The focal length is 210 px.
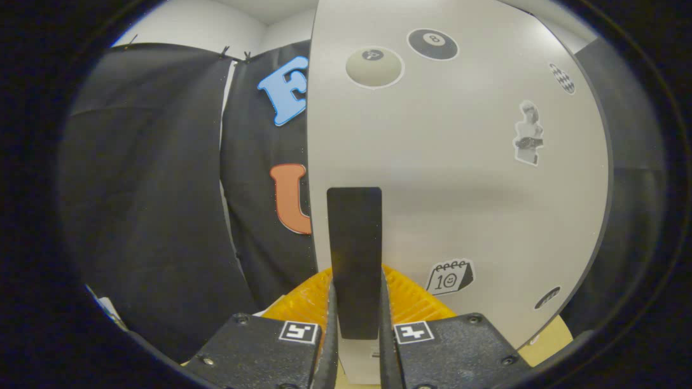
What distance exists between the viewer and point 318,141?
0.15 m

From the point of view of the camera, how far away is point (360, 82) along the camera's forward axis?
0.14m

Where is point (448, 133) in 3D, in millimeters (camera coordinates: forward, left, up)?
(138, -79, 54)

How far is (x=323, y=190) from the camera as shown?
15.5 centimetres

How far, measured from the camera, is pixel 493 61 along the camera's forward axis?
115 millimetres

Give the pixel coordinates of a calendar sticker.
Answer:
(449, 276)

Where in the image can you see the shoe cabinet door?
(453, 166)

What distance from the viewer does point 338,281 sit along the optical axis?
0.12 metres

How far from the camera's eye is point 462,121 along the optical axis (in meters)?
0.13

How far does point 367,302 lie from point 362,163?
0.373 feet

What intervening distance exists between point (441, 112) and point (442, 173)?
0.06 meters

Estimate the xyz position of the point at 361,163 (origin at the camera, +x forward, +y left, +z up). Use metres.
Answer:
(0.150, -0.011, 0.027)

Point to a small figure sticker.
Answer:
(528, 133)

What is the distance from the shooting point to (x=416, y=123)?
14.1 centimetres

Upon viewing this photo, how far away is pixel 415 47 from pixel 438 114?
0.08 metres

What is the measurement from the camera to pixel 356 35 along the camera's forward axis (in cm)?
13.8
